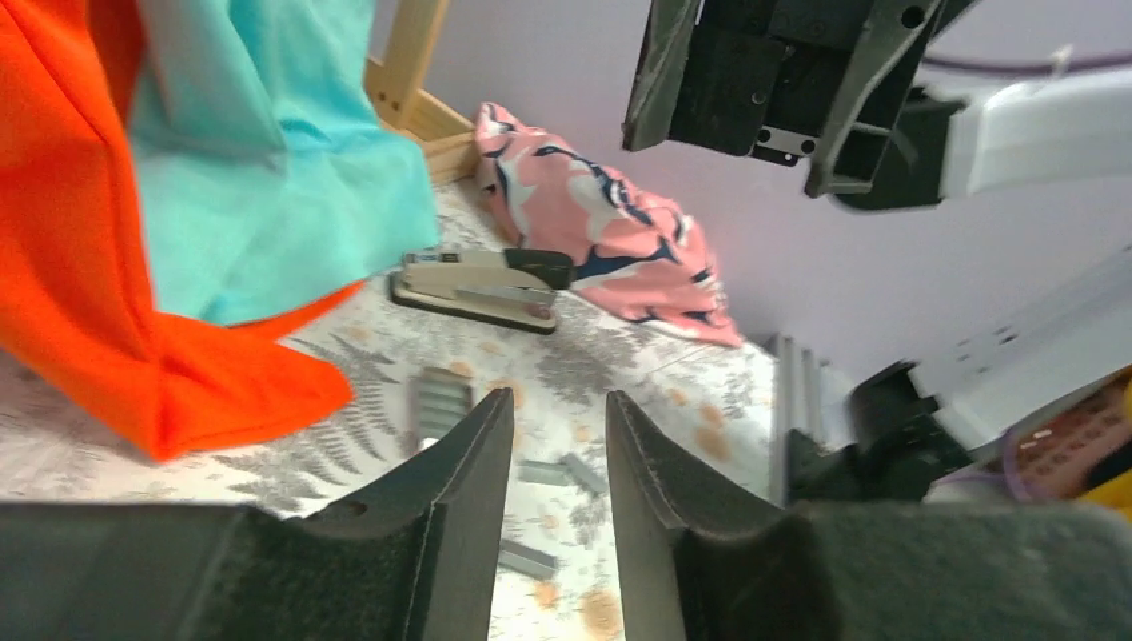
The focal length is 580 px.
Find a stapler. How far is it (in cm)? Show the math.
Pixel: (497, 287)
Opposite edges: (402, 263), (555, 294)
Span in the image = sqrt((555 - 402)^2 + (294 - 263)^2) = 156 px
True span ≈ 13.4 cm
Distance = focal length * true span / span in the image = 580 * 13.4 / 156 = 49.8 cm
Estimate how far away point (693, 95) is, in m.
0.26
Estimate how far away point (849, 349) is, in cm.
76.8
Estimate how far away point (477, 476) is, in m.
0.11
